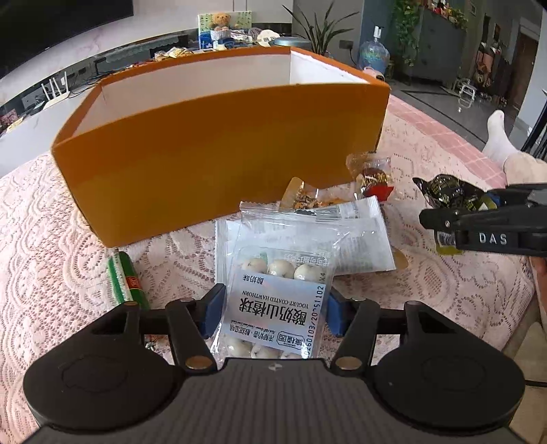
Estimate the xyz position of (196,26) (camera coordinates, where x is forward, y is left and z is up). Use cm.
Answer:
(129.2, 54.7, 140.0)

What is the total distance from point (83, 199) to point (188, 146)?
0.308ft

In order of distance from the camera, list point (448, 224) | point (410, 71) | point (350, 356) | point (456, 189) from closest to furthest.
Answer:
point (350, 356), point (448, 224), point (456, 189), point (410, 71)

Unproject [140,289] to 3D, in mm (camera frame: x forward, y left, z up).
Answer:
(165, 99, -45)

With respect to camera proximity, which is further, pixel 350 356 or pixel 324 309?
pixel 324 309

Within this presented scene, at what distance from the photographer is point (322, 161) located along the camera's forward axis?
23.6 centimetres

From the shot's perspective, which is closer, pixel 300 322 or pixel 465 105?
pixel 300 322

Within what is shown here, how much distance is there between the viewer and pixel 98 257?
197 millimetres

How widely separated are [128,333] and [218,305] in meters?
0.06

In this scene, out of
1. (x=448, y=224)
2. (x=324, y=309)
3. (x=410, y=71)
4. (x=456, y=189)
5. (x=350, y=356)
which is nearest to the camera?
(x=350, y=356)

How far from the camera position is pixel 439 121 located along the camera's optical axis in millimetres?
1530

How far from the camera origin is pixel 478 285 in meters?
0.19

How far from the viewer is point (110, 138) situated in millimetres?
137

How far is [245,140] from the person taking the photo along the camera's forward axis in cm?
18.7

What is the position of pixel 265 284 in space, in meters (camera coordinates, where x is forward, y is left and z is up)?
(0.127, 0.005, -0.028)

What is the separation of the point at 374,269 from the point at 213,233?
0.14m

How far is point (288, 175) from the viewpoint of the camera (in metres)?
0.23

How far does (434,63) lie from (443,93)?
0.40m

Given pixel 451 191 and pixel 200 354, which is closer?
pixel 200 354

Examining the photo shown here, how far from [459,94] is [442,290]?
3772mm

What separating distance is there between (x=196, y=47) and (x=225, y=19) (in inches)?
11.66

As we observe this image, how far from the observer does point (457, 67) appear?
7.163 ft

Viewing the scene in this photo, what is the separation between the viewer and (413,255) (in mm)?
212
